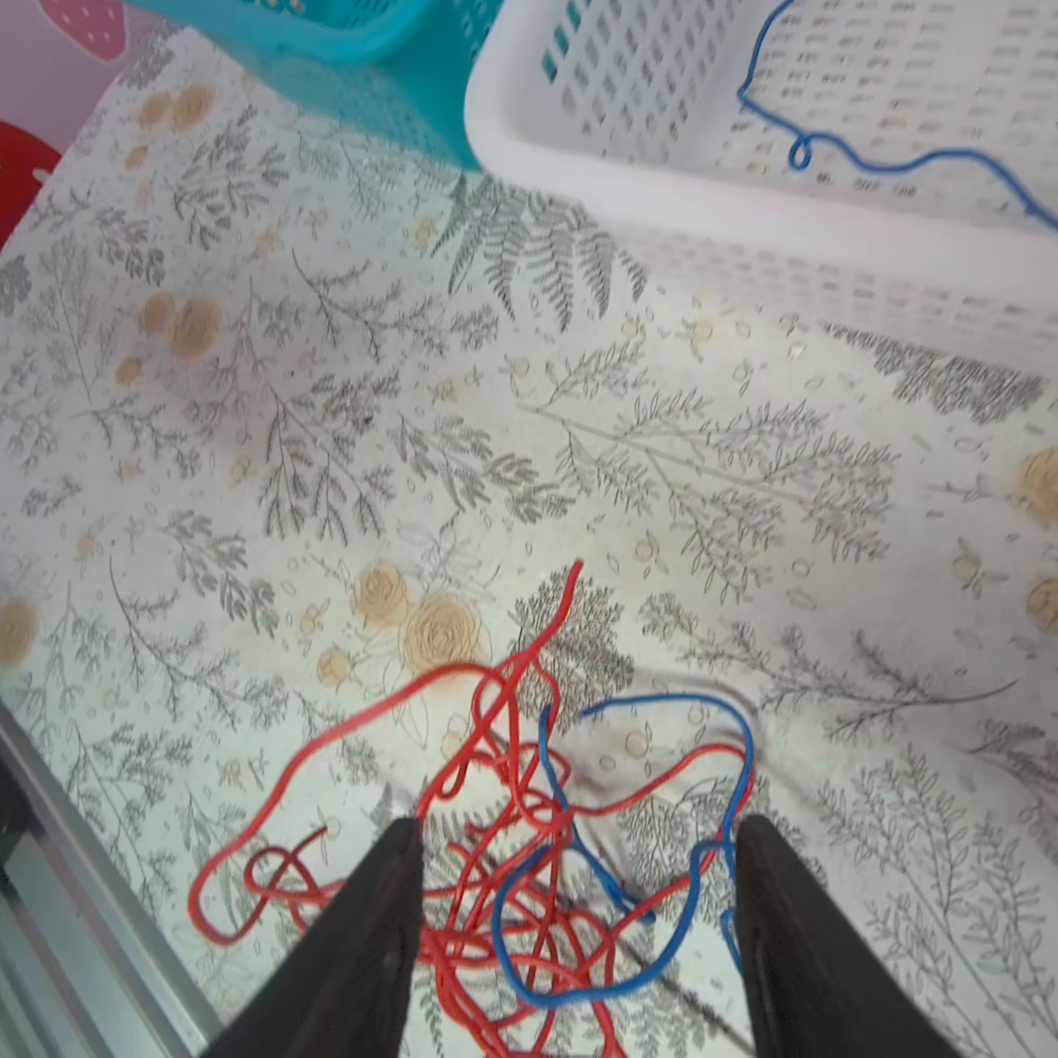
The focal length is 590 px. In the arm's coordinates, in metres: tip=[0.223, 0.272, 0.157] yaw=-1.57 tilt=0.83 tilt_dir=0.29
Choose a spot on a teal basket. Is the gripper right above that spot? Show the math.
Teal basket: at (373, 63)
Where the gripper would land: (685, 777)
Offset right in the picture ≈ -0.089 m
Offset up in the picture ≈ 0.243 m
Picture right, in the arm's axes = (cos(yaw), sin(yaw)) = (cos(-1.57), sin(-1.57)) = (0.001, -1.000)
Picture up, in the arm's axes = (-sin(yaw), cos(yaw)) = (1.000, 0.001)
Move = offset right × picture right + offset up × picture up = -0.089 × (0.001, -1.000) + 0.243 × (1.000, 0.001) = (0.243, 0.089) m
New position = tip + move = (0.223, 0.272) + (0.243, 0.089) = (0.466, 0.361) m
Length of the move = √(0.243² + 0.089²) = 0.259 m
Lined up (within 0.02 m)? 0.259 ≥ 0.02, so no
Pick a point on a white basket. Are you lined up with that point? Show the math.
White basket: at (608, 119)
Where the gripper would land: (685, 777)
Offset right in the picture ≈ -0.007 m
Offset up in the picture ≈ 0.234 m
Picture right, in the arm's axes = (cos(yaw), sin(yaw)) = (cos(-1.57), sin(-1.57)) = (0.001, -1.000)
Picture up, in the arm's axes = (-sin(yaw), cos(yaw)) = (1.000, 0.001)
Move = offset right × picture right + offset up × picture up = -0.007 × (0.001, -1.000) + 0.234 × (1.000, 0.001) = (0.234, 0.007) m
New position = tip + move = (0.223, 0.272) + (0.234, 0.007) = (0.457, 0.279) m
Length of the move = √(0.234² + 0.007²) = 0.234 m
Lined up (within 0.02 m)? 0.234 ≥ 0.02, so no
